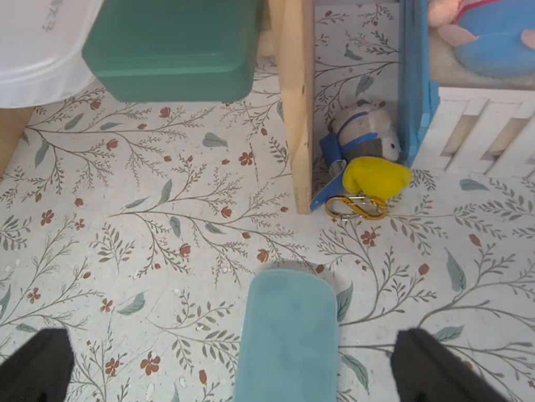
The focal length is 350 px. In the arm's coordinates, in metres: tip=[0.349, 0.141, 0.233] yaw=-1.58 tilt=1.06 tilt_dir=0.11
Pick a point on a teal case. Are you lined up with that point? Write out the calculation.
Teal case: pixel (282, 375)
Where the gripper would land if it went straight down: (290, 383)
Offset right in the image ≈ -0.006 m
Offset up in the image ≈ 0.005 m
Image right, in the arm's axes = (cos(yaw), sin(yaw)) = (cos(-1.58), sin(-1.58)) = (-0.009, -1.000)
Image up, in the arm's axes = (-sin(yaw), cos(yaw)) = (1.000, -0.009)
Move = offset right × image right + offset up × image up = -0.006 × (-0.009, -1.000) + 0.005 × (1.000, -0.009) = (0.005, 0.006) m
Target = tip + move = (0.349, 0.141) + (0.005, 0.006) = (0.354, 0.147) m
Length of the move = √(0.005² + 0.006²) = 0.008 m
Lined up (within 0.02 m)? 0.008 < 0.02, so yes
